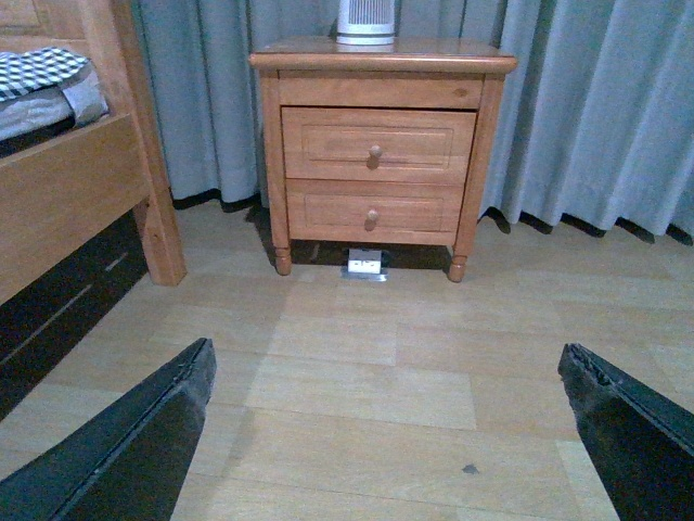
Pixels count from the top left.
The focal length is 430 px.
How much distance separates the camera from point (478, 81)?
It's 78.1 cm away.
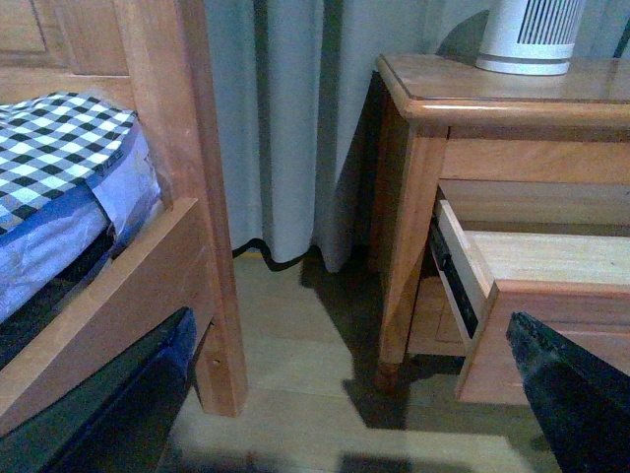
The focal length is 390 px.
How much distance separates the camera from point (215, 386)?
It's 58.6 cm away.
